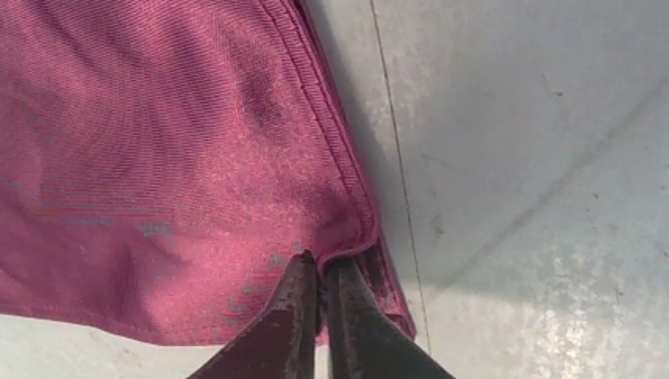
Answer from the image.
Which is at a greater distance from the camera, the point at (538,248) or the point at (252,245)?
That's the point at (252,245).
Which is at a greater distance from the camera, the point at (57,371) or the point at (110,243)?
That's the point at (57,371).
Which is at a greater distance from the camera, the point at (28,343) or the point at (369,174)?
That's the point at (28,343).
The point at (307,328) is how far from the camera?
Estimated at 10.5 cm.
